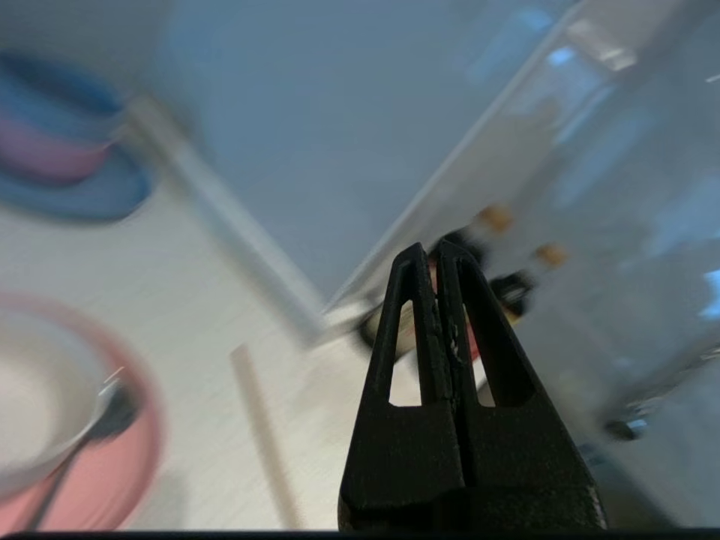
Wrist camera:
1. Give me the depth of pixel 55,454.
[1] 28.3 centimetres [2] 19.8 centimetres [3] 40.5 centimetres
1
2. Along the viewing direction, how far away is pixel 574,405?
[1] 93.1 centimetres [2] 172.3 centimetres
1
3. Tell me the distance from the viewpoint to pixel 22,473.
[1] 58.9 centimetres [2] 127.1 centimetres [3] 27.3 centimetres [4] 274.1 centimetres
3
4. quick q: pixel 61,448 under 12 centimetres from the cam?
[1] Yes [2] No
2
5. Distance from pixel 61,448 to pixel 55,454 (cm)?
0.4 centimetres
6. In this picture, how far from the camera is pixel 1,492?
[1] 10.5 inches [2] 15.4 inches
1
